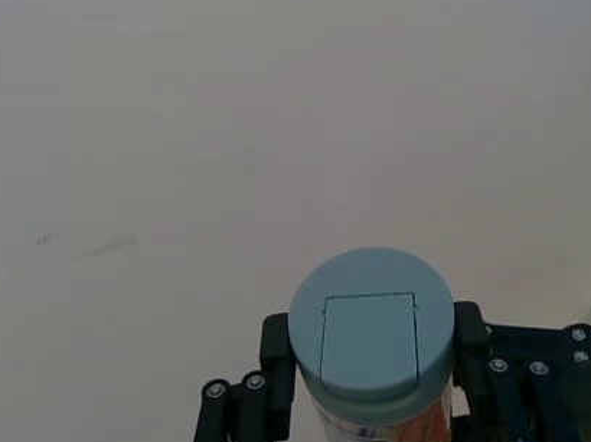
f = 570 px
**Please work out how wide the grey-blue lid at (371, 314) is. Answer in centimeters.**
About 4.9cm

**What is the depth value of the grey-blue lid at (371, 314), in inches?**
About 7.0in

